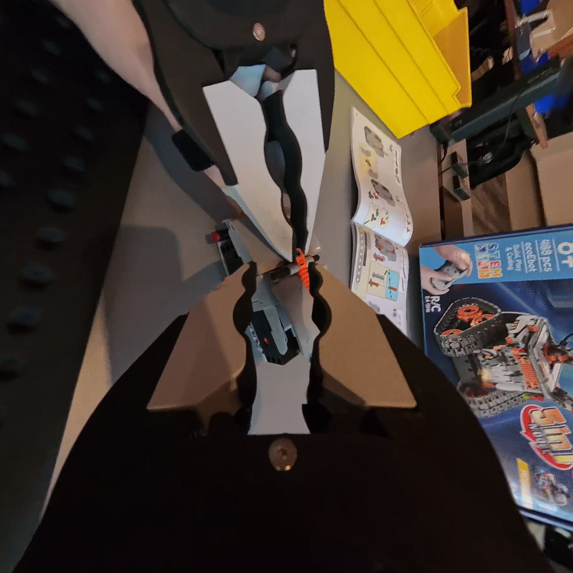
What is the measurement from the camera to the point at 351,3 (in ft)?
0.87

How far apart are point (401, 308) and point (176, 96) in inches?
13.71

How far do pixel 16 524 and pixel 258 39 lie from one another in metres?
0.25

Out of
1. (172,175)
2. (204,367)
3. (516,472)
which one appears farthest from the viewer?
(516,472)

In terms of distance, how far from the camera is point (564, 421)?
0.26 m

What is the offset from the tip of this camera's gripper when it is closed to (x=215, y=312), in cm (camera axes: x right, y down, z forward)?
(-2.7, 2.3, -5.7)

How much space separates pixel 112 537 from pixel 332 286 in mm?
97

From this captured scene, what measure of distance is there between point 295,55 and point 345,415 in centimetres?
16.1

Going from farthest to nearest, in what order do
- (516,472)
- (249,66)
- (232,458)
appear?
(516,472) → (249,66) → (232,458)

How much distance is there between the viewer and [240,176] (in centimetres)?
12.3

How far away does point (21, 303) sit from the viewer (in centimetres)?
11.8

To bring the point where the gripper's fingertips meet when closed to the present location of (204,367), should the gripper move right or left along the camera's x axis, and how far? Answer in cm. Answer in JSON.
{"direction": "left", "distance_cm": 2.3}

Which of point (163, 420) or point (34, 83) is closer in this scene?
point (163, 420)

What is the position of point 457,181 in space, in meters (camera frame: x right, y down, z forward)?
(0.385, -0.237, 0.543)

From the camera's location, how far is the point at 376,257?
12.58 inches

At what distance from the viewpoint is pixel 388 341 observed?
8.2cm

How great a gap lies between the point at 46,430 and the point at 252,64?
213 millimetres

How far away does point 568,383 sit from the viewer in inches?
10.26

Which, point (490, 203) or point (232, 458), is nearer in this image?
point (232, 458)

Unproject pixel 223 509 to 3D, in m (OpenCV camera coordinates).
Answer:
(-0.011, 0.040, 0.043)

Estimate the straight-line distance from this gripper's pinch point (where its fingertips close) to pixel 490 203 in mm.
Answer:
4423

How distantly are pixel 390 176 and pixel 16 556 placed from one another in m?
0.50

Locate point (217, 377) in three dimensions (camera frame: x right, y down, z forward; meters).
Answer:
(-0.020, 0.027, 0.070)

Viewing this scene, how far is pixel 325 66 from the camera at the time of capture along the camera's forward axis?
129mm

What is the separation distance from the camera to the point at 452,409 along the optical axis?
6.2 centimetres

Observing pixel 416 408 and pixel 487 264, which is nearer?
pixel 416 408

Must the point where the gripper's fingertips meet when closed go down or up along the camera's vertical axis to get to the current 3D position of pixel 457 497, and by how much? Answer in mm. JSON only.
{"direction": "down", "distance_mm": 52}
